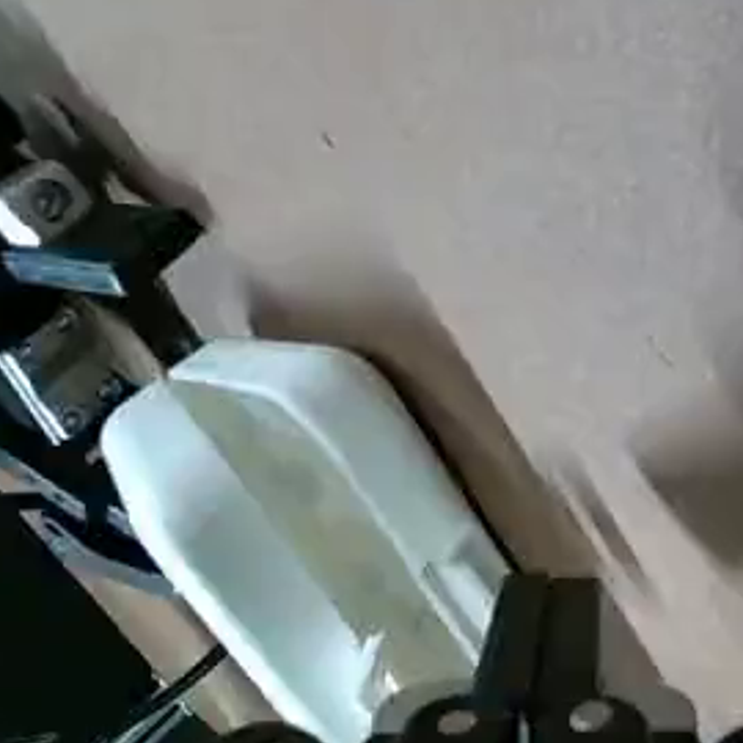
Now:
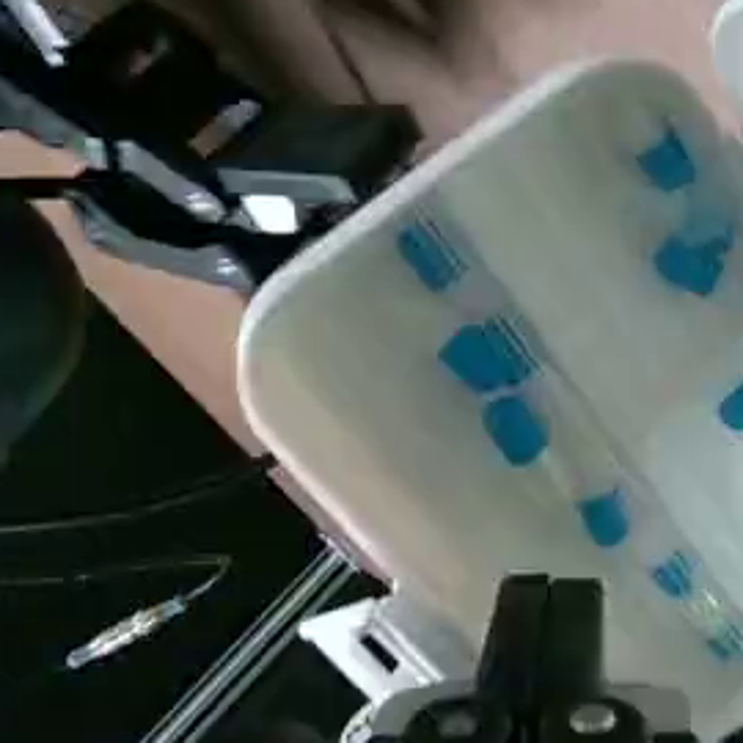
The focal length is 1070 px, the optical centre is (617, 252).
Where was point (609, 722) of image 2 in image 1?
on the gripper
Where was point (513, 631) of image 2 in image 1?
on the gripper
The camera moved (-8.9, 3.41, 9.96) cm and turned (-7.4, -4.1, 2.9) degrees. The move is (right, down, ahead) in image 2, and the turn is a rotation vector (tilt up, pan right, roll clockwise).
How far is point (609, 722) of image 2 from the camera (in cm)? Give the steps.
Match in image 1: it moves with the camera, so can't triangulate
Depth ~ 10.6 cm
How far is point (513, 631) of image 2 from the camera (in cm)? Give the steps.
Match in image 1: it moves with the camera, so can't triangulate
Depth ~ 13.2 cm
